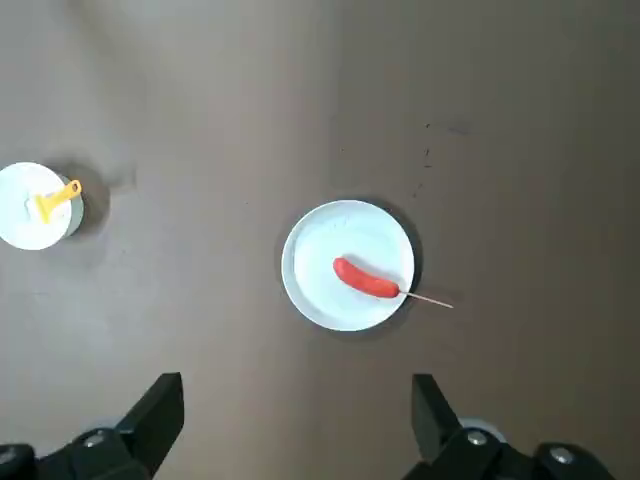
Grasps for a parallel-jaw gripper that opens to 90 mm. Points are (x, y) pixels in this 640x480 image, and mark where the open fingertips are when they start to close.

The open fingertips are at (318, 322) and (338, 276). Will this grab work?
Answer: No

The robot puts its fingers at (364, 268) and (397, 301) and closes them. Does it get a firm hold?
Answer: No

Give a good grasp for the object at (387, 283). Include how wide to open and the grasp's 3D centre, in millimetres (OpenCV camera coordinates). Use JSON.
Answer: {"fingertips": [[356, 294], [370, 265]], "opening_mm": 46, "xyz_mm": [60, 54, 548]}

